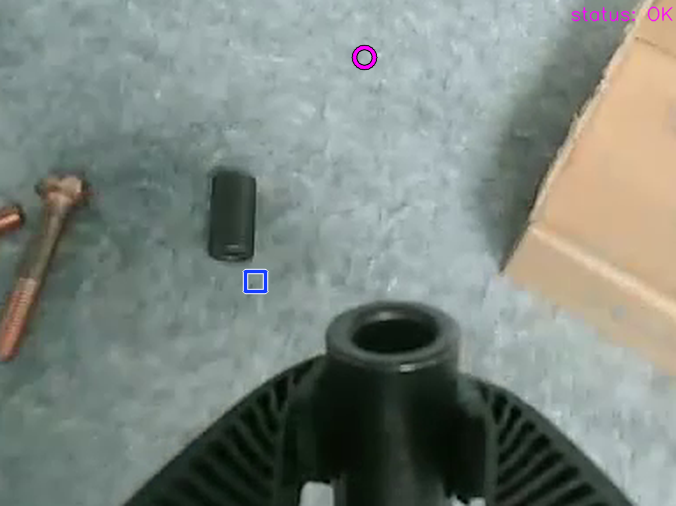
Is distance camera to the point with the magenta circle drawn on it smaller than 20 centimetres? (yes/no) no
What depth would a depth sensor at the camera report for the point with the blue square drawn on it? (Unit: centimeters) 32.6 centimetres
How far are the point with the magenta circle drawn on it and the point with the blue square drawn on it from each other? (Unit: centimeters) 12.0 centimetres
